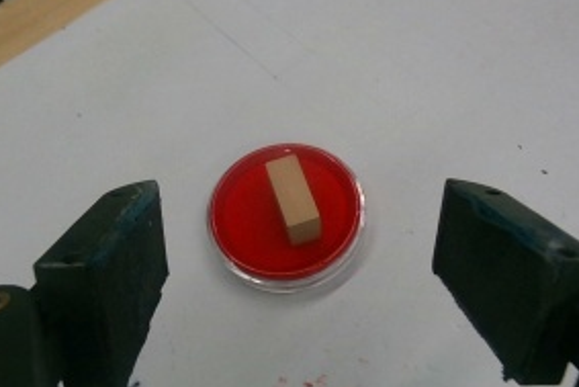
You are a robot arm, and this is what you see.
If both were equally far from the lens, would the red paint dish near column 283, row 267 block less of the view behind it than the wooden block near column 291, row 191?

no

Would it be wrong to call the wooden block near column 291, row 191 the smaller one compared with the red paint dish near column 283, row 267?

no

